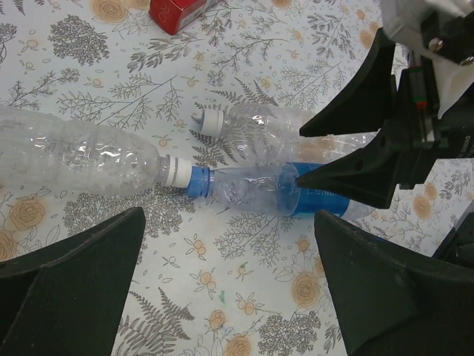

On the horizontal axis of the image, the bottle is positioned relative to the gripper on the left.
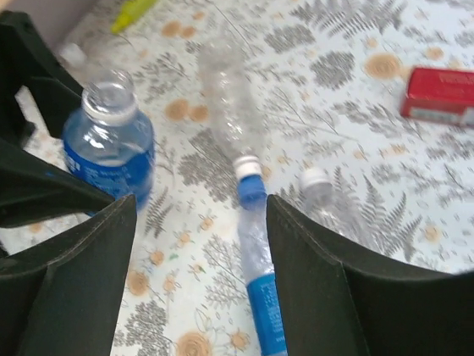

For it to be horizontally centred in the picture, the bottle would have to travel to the right.
